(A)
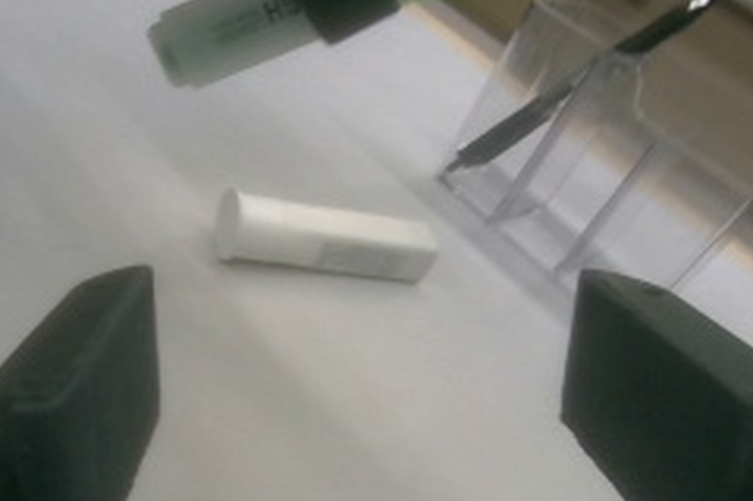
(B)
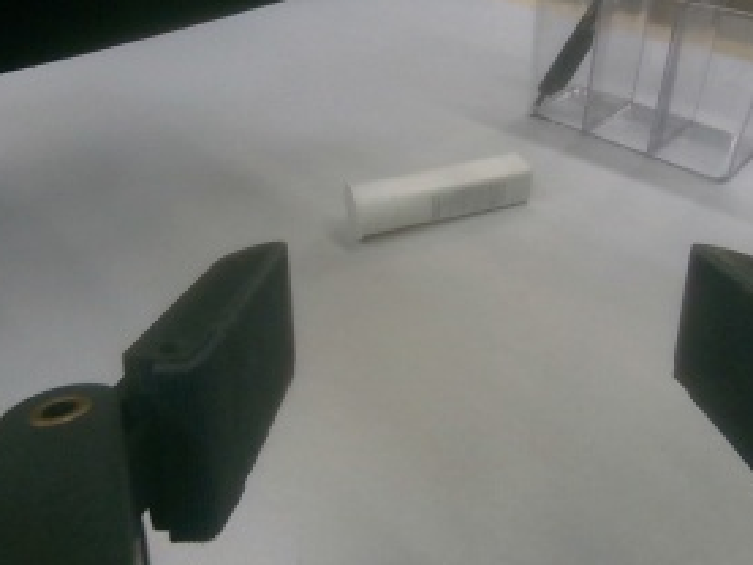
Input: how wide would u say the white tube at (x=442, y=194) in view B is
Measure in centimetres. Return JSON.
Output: {"value_cm": 2.4}
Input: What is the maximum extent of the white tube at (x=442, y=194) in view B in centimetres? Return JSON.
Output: {"value_cm": 9.0}
